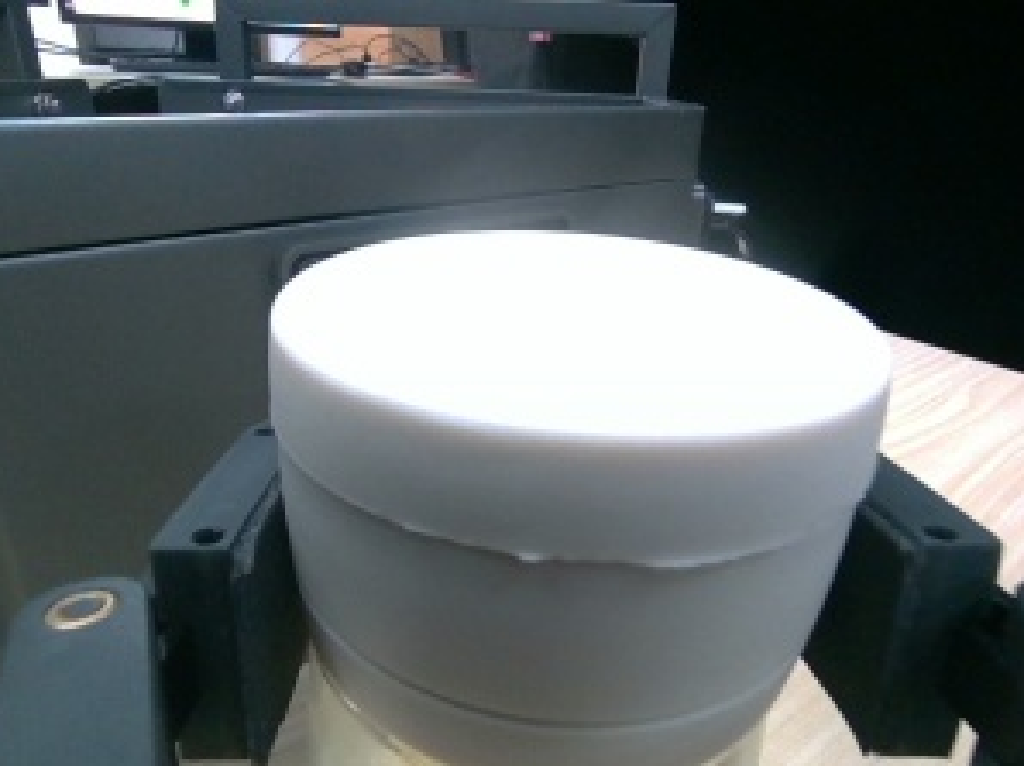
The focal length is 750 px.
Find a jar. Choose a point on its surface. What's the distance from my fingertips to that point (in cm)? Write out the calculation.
Where the fingertips would meet: at (530, 463), depth ≈ 11.4 cm
Jar: at (579, 516), depth ≈ 5.7 cm
Forward = object depth − fingertip depth = 5.7 − 11.4 = -5.7 cm
Right of the fingertips ≈ -0.1 cm
Down from the fingertips ≈ 0.0 cm
Straight-line distance = √(forward² + right² + down²) = √((-5.7)² + (-0.1)² + 0.0²) = 5.7 cm
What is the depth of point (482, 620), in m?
0.063
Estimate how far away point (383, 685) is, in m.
0.072
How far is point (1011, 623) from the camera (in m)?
0.065
